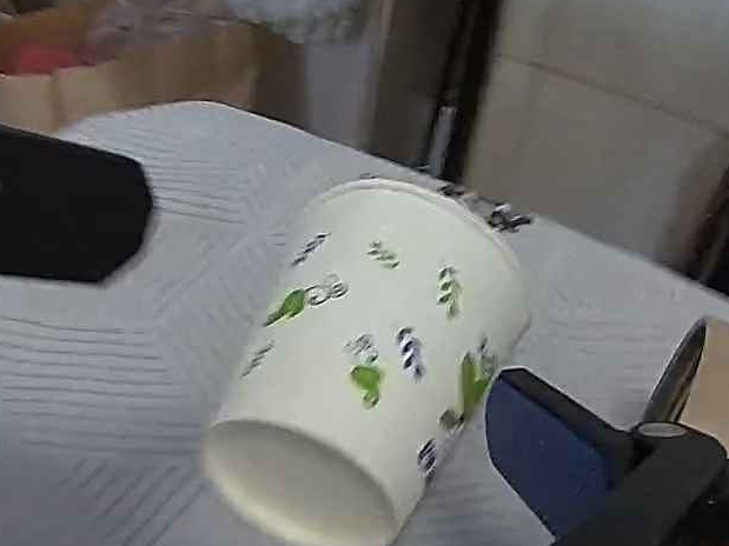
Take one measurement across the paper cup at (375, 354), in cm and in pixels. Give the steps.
Real size ≈ 9.6 cm
Edge pixels: (290, 542), (447, 199)
Apparent size = √((447 - 290)² + (542 - 199)²) = 377 px
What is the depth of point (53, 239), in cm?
10.9
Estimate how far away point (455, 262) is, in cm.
21.2
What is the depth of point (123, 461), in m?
0.222
